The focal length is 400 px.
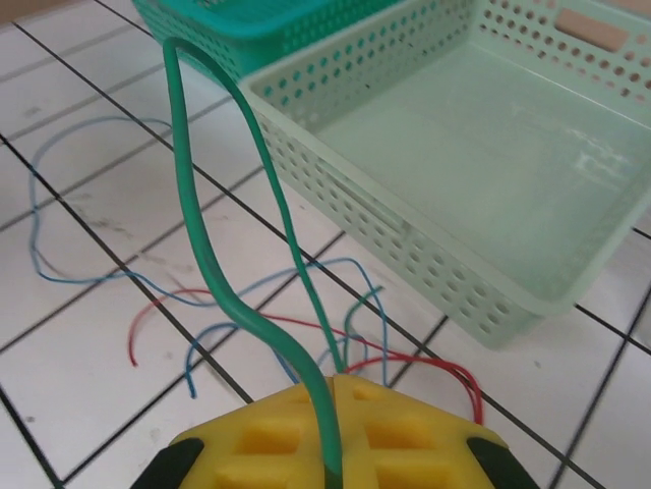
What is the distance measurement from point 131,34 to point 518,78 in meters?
0.452

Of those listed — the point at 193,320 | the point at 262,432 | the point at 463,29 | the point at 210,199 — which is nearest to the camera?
the point at 262,432

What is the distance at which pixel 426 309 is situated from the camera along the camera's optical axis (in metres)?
0.280

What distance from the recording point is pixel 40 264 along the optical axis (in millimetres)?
295

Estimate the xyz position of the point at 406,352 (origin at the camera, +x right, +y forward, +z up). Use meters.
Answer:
(0.053, 0.262, -0.068)

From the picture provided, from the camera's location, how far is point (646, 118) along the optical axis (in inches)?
15.17

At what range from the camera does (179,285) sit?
0.944 feet

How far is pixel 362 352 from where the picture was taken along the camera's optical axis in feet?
0.859

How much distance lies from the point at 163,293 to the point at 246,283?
59 mm

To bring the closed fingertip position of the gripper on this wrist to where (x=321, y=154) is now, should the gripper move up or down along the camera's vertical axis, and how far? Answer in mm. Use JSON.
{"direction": "up", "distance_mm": 93}

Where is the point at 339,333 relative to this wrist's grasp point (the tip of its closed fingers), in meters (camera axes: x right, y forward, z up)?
(0.007, 0.176, -0.022)

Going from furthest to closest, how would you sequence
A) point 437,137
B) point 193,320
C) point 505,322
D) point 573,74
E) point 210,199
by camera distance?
point 573,74
point 437,137
point 210,199
point 193,320
point 505,322

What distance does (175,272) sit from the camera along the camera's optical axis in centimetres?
29.4

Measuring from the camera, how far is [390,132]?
380mm

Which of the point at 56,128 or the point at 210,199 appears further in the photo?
the point at 56,128

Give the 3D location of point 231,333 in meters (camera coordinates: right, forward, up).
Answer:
(-0.063, 0.268, -0.056)

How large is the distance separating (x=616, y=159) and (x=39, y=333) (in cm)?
48.8

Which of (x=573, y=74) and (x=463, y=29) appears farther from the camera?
(x=463, y=29)

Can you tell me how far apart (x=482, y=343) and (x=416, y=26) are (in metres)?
0.305

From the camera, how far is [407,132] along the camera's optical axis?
1.250 ft

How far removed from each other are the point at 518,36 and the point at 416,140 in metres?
0.186

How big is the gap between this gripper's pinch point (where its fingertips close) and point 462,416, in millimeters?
180

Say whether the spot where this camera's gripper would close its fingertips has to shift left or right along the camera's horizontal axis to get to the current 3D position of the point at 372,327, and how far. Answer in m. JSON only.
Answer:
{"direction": "right", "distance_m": 0.030}

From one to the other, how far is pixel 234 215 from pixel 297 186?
0.056m

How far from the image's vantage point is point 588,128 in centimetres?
38.8

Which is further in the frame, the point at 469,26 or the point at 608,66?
the point at 469,26

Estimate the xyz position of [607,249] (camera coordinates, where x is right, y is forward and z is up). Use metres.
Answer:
(0.149, 0.210, 0.000)
